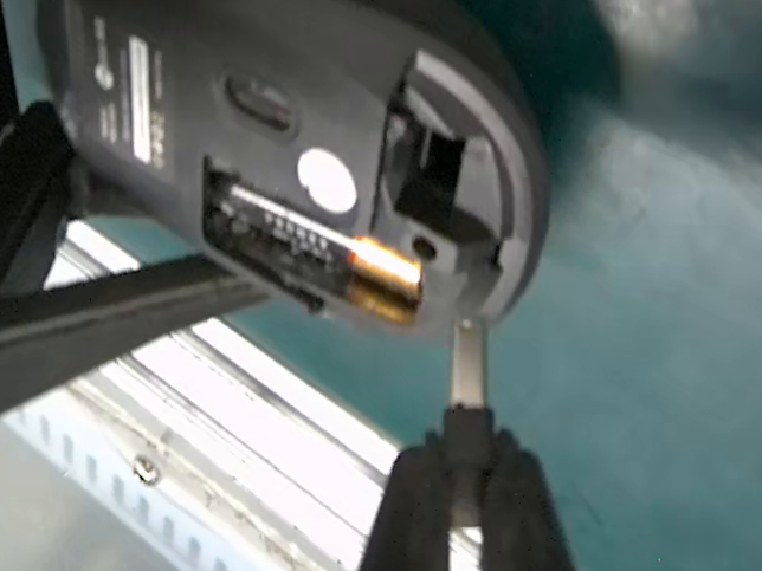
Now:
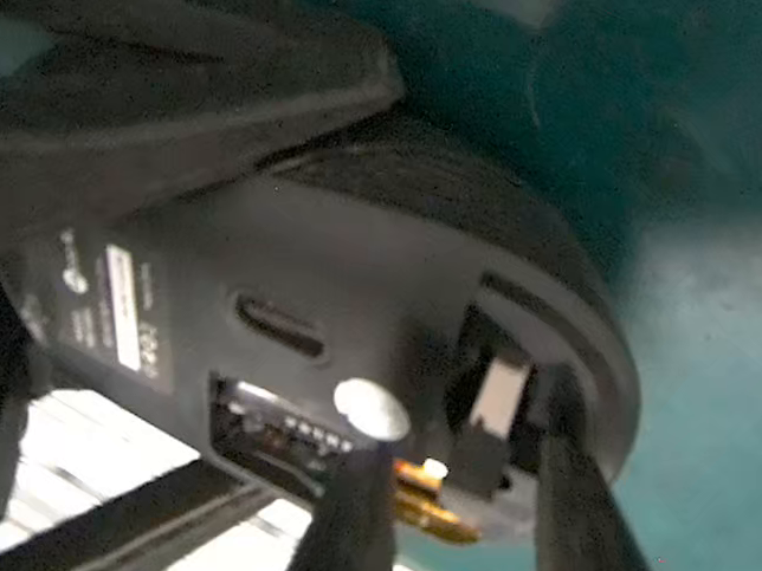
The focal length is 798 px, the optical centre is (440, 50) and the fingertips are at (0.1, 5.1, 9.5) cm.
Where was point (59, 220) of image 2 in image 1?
out of view
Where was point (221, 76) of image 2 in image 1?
out of view
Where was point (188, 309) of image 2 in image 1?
[188, 91]
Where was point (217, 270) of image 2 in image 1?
[211, 51]
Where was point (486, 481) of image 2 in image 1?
[417, 250]
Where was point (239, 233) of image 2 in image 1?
[230, 19]
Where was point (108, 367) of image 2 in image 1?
[125, 161]
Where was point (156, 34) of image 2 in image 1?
out of view
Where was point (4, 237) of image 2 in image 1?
out of view
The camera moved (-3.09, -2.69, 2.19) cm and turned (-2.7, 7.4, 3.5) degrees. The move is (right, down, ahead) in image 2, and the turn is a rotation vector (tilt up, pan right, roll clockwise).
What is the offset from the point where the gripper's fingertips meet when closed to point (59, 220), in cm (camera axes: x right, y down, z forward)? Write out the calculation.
In image 1: out of view, so can't triangulate
Depth by eye ~ 8.4 cm
Right of the camera = (x - centre x) * depth / focal length = (59 - 440) * 8.4 / 798 = -4.0 cm
Down from the camera = (y - centre y) * depth / focal length = (220 - 50) * 8.4 / 798 = 1.8 cm
Offset = (right, down, depth) - fingertips = (-4.0, 1.8, 8.4) - (0.1, 5.1, 9.5) = (-4.1, -3.3, -1.1) cm
Is that point where the fingertips would close? no
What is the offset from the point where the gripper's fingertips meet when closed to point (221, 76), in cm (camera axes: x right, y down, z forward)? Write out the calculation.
In image 1: out of view, so can't triangulate
Depth by eye ~ 9.4 cm
Right of the camera = (x - centre x) * depth / focal length = (221 - 440) * 9.4 / 798 = -2.6 cm
Down from the camera = (y - centre y) * depth / focal length = (76 - 50) * 9.4 / 798 = 0.3 cm
Offset = (right, down, depth) - fingertips = (-2.6, 0.3, 9.4) - (0.1, 5.1, 9.5) = (-2.7, -4.8, -0.1) cm
Is that point where the fingertips would close? no
